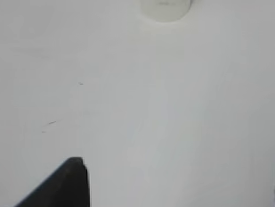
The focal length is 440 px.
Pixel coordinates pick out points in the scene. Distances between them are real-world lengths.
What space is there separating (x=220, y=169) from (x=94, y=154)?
0.343 feet

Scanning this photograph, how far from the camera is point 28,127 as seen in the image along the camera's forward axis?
393 mm

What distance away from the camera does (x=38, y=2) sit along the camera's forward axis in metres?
0.481

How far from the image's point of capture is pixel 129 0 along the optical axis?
47.1cm

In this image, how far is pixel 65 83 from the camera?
416 millimetres

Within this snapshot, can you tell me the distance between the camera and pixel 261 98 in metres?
0.384

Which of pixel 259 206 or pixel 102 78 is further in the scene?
pixel 102 78

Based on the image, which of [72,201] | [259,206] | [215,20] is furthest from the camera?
[215,20]

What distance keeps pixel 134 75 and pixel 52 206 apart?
0.323m

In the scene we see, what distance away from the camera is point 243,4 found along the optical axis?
452mm

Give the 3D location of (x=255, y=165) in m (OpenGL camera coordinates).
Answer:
(0.096, -0.050, -0.349)

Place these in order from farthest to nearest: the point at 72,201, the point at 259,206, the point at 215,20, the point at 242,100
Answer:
the point at 215,20 > the point at 242,100 > the point at 259,206 > the point at 72,201

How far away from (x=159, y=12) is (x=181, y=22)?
0.083 feet

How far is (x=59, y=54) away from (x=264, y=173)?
0.226 m

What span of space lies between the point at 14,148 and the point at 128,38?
0.150 m

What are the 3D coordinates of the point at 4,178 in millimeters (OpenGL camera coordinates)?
(-106, -59, -369)

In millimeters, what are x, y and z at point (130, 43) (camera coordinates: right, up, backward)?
(-7, 60, -437)

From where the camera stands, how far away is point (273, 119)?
37.1 cm

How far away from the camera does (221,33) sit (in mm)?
432

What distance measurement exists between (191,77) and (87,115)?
0.332ft

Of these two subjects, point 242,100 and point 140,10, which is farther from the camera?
point 140,10

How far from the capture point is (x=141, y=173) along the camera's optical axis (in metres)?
0.357

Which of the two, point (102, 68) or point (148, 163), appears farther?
point (102, 68)
